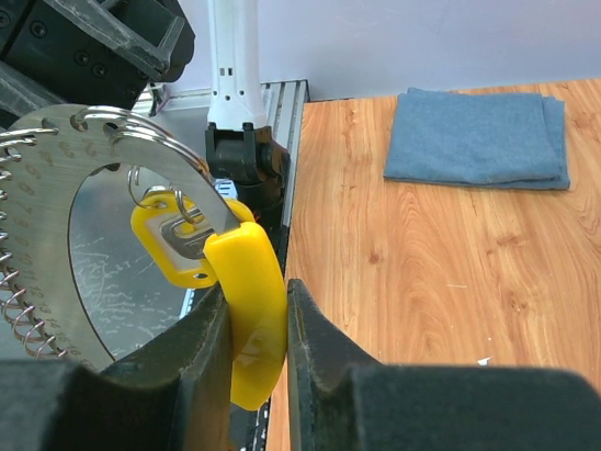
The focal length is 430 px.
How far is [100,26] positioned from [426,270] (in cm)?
48.2

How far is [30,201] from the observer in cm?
10.9

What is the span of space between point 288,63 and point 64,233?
0.749 m

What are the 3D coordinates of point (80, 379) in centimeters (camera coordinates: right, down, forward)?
(-1.7, 1.2, 3.2)

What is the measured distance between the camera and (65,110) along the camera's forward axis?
0.092 meters

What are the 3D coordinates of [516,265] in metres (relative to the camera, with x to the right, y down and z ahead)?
(0.259, 0.048, 0.522)

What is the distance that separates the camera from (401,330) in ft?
1.608

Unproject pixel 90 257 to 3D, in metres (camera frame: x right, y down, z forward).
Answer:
(-0.315, 0.048, 0.623)

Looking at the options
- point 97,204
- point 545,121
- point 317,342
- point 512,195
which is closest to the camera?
point 317,342

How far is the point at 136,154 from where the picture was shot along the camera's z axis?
0.311 feet

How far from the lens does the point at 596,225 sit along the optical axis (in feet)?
1.779

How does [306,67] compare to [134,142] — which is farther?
[306,67]

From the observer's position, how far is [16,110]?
12.6 cm

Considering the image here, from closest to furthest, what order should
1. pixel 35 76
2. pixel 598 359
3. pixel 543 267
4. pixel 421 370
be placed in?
pixel 421 370 < pixel 35 76 < pixel 598 359 < pixel 543 267

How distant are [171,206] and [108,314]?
0.523 meters

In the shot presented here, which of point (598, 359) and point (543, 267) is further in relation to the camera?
point (543, 267)

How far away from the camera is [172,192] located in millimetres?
101

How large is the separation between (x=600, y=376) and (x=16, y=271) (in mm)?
512

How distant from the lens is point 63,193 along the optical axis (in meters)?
0.107

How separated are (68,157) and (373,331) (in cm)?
44.1

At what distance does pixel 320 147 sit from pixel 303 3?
0.244 m

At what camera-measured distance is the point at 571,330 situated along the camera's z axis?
0.464 m

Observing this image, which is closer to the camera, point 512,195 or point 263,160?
point 263,160
